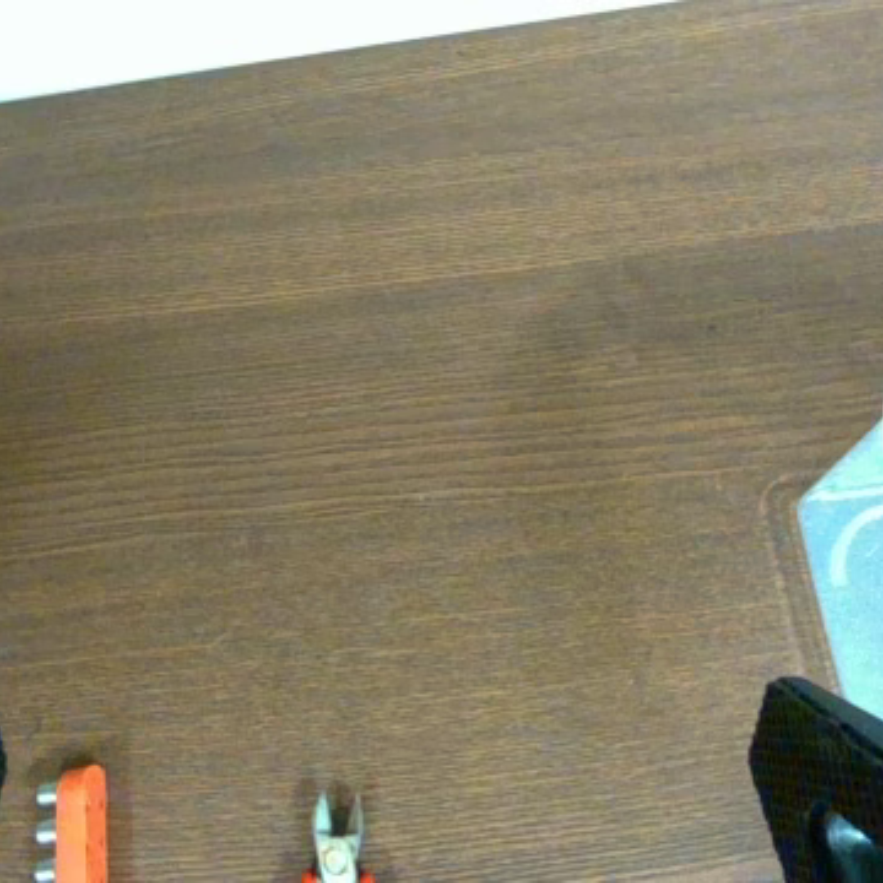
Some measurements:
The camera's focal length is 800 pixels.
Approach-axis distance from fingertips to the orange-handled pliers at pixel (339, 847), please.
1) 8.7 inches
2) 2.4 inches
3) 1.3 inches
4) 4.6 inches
4) 4.6 inches
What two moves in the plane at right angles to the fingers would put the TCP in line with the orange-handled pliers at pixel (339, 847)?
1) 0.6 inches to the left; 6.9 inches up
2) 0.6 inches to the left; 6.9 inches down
2) 0.6 inches to the left; 6.9 inches down
